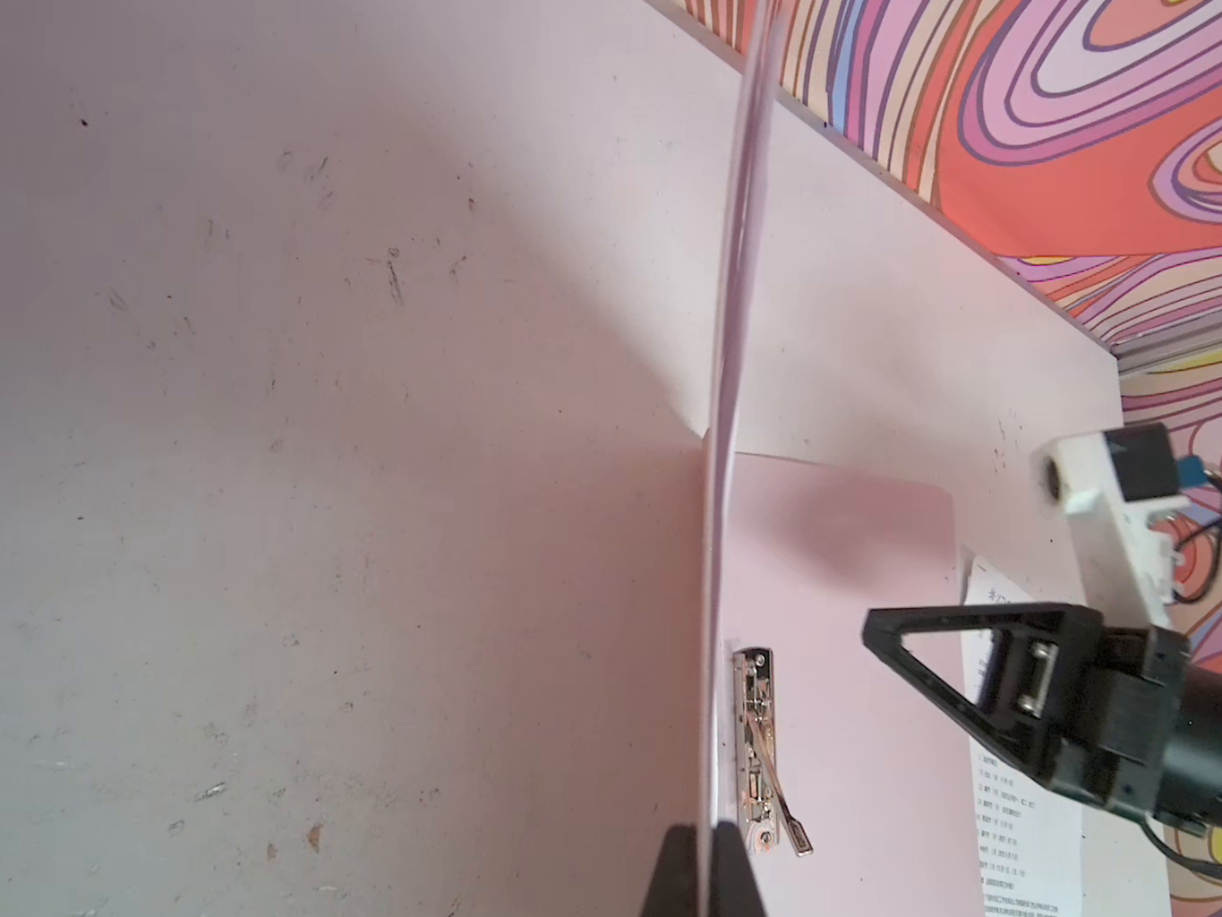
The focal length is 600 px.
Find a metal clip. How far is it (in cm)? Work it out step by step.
Pixel: (752, 662)
Endpoints: (738, 650), (776, 834)
Size in the image = √((776 - 738)² + (834 - 650)²) = 188 px
True size ≈ 9.7 cm
Distance = focal length · true size / size in the image = 600 · 9.7 / 188 = 31.0 cm
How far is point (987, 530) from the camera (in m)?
0.504
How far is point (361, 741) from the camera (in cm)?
21.9
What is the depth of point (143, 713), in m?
0.186
